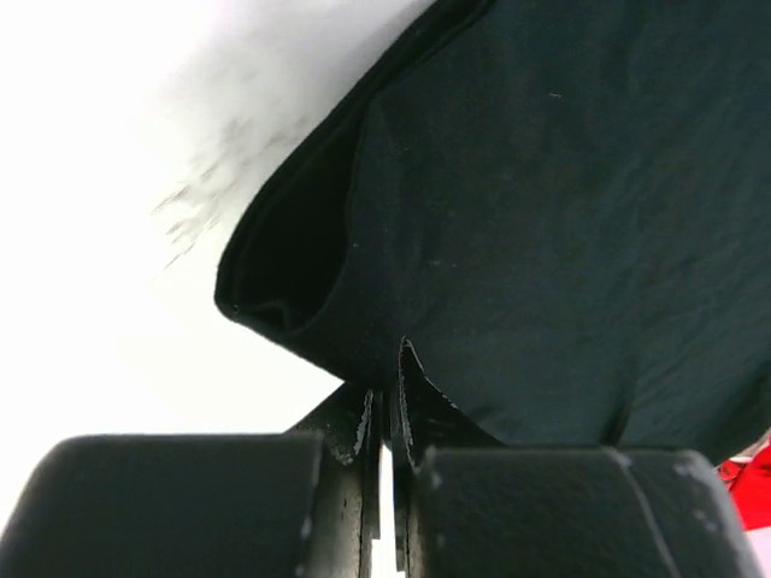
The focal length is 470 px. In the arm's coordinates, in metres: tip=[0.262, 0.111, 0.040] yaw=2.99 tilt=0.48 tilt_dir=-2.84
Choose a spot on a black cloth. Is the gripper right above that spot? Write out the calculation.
Black cloth: pixel (534, 198)
Spot straight below the gripper: (350, 292)
Error right in the picture ≈ 0.078 m
Error up in the picture ≈ 0.021 m
Picture right, in the arm's axes = (cos(yaw), sin(yaw)) = (cos(2.99), sin(2.99)) = (-0.989, 0.151)
Picture up, in the arm's axes = (-sin(yaw), cos(yaw)) = (-0.151, -0.989)
Move = error right · picture right + error up · picture up = 0.078 · (-0.989, 0.151) + 0.021 · (-0.151, -0.989) = (-0.080, -0.009) m
Target = tip + move = (0.262, 0.111) + (-0.080, -0.009) = (0.182, 0.102) m
Distance to move = √((-0.080)² + (-0.009)²) = 0.081 m
Lined up (within 0.02 m)? 0.081 ≥ 0.02, so no
